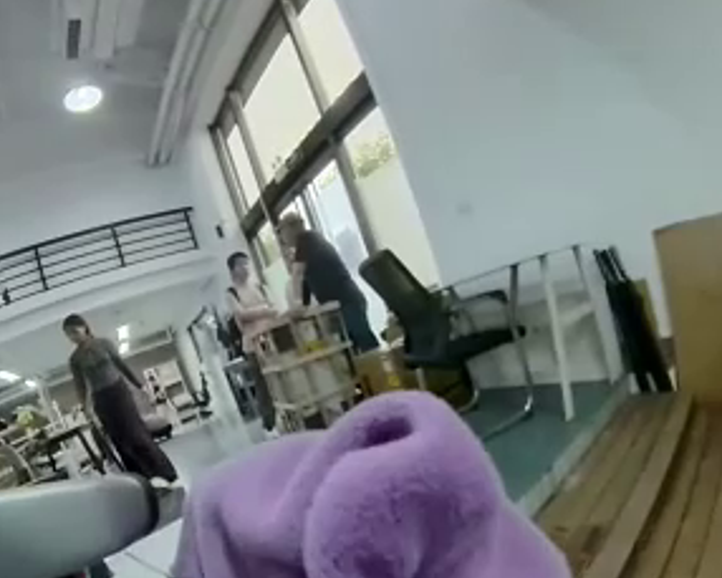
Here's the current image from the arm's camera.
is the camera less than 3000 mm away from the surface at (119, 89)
No.

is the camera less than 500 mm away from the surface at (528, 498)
No.

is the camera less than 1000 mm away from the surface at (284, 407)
No.

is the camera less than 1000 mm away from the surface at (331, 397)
No.

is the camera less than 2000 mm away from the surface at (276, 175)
No.

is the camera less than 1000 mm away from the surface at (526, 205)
No.

